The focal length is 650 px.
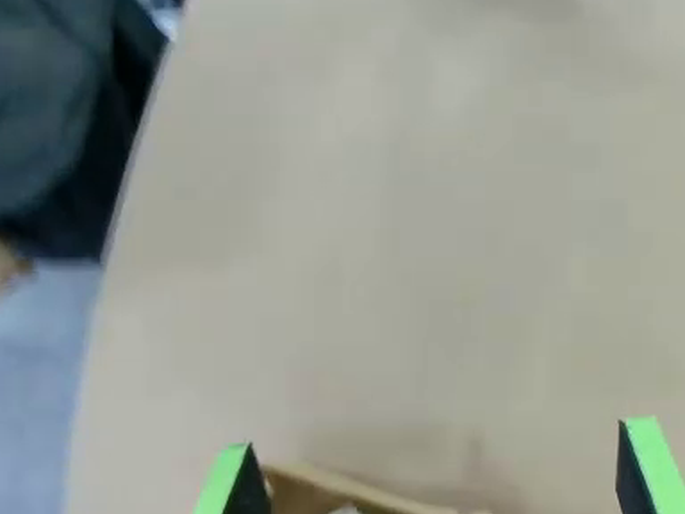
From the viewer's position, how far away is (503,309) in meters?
0.404

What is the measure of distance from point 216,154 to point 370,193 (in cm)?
11.9

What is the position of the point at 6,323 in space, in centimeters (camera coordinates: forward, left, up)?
(153.2, 88.1, -16.7)

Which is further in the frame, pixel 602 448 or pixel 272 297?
pixel 272 297

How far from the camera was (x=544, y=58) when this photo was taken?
447 millimetres

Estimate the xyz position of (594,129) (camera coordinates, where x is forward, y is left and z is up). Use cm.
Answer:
(42.6, -17.6, 9.1)

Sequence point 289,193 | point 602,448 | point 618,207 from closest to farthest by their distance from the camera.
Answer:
1. point 602,448
2. point 618,207
3. point 289,193

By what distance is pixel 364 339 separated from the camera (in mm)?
414

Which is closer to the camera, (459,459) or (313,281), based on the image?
(459,459)

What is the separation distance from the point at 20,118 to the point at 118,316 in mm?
308

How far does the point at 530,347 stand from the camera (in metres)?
0.395

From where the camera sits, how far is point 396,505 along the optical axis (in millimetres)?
309

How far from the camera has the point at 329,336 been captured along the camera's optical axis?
41.8 centimetres

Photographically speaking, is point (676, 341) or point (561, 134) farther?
point (561, 134)

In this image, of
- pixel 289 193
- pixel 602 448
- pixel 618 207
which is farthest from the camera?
pixel 289 193

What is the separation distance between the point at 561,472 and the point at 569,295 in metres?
0.114

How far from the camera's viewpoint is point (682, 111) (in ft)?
1.378

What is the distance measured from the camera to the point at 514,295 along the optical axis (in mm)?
405

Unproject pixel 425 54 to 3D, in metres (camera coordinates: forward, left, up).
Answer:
(0.461, -0.059, 0.150)

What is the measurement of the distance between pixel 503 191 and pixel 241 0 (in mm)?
265

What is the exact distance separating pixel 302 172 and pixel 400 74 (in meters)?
0.102

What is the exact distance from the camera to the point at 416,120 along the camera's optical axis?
44.8 centimetres

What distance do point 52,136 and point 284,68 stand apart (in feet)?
1.095
